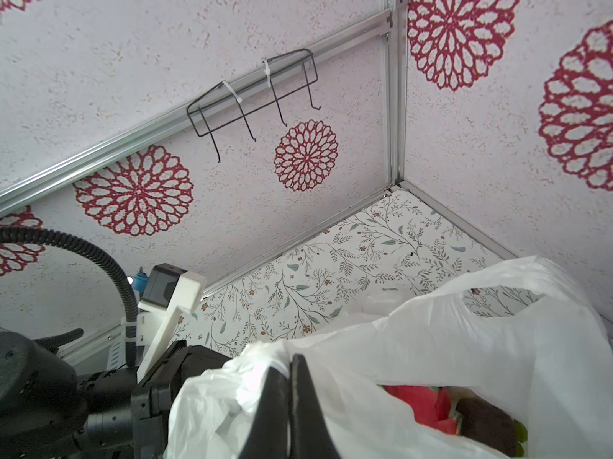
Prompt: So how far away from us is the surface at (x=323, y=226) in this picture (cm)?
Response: 71.7 cm

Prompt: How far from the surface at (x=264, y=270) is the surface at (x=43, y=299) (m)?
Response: 0.484 m

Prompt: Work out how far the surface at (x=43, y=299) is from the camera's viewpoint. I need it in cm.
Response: 52.7 cm

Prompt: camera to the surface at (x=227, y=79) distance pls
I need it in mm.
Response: 454 mm

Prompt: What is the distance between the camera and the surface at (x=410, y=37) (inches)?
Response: 20.5 in

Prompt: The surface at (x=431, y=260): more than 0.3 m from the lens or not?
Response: Yep

